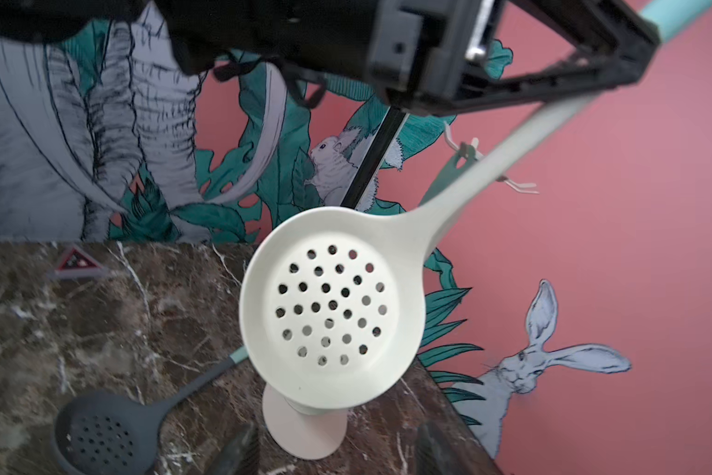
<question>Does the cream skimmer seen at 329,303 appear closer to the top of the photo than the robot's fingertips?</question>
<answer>yes</answer>
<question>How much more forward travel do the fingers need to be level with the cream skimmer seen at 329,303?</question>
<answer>3.4 inches</answer>
